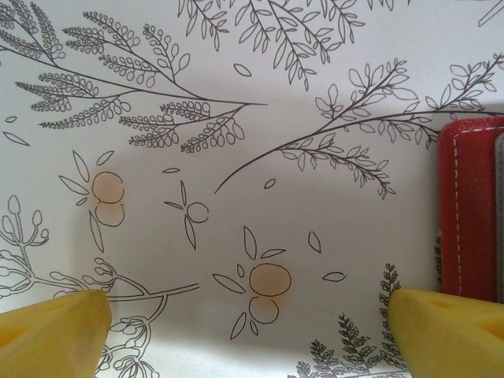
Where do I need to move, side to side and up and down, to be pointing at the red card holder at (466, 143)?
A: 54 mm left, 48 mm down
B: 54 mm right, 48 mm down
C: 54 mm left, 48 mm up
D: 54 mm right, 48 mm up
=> D
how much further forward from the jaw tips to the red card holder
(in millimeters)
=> 8 mm
